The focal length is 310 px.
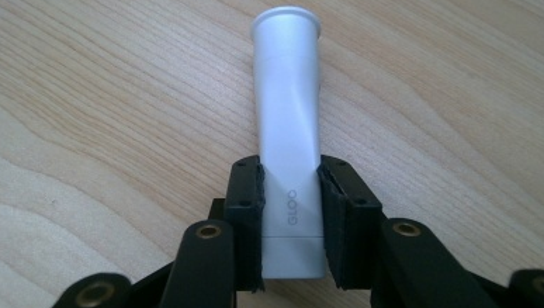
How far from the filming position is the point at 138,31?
5.11 inches

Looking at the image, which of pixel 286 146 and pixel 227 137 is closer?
pixel 286 146

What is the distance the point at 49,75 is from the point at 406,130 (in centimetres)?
14.7

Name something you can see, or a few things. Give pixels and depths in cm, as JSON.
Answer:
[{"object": "white glue stick", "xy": [288, 117], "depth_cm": 8.2}]

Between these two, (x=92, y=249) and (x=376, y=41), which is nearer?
(x=92, y=249)

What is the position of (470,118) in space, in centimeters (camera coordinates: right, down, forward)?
(8.1, -1.4, 12.7)

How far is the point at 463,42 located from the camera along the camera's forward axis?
0.450ft

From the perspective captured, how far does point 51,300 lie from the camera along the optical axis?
0.099 meters

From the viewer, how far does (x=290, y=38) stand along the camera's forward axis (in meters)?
0.088

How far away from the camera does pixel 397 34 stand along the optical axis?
0.448 feet

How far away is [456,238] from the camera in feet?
0.371

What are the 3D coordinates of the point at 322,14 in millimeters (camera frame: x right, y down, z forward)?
(22, -62, 137)

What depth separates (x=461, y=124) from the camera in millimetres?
126

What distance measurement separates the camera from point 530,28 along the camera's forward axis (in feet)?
0.463

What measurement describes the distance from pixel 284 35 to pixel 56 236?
0.339 feet

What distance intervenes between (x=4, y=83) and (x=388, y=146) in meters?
0.156

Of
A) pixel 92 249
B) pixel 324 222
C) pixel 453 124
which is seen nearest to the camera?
pixel 324 222

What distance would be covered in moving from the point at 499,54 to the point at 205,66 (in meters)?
0.128
